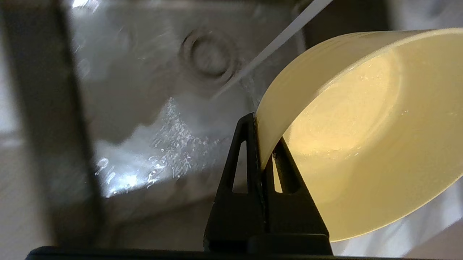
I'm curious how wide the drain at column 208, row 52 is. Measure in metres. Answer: 0.118 metres
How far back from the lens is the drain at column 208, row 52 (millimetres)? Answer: 477 millimetres
